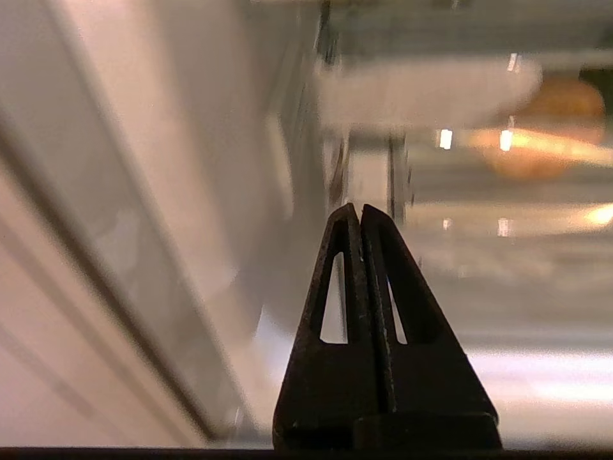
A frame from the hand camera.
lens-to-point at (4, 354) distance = 25.2 centimetres
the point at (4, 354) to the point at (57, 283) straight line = 9.3 centimetres
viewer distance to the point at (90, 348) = 24.4 centimetres
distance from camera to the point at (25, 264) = 19.1 centimetres
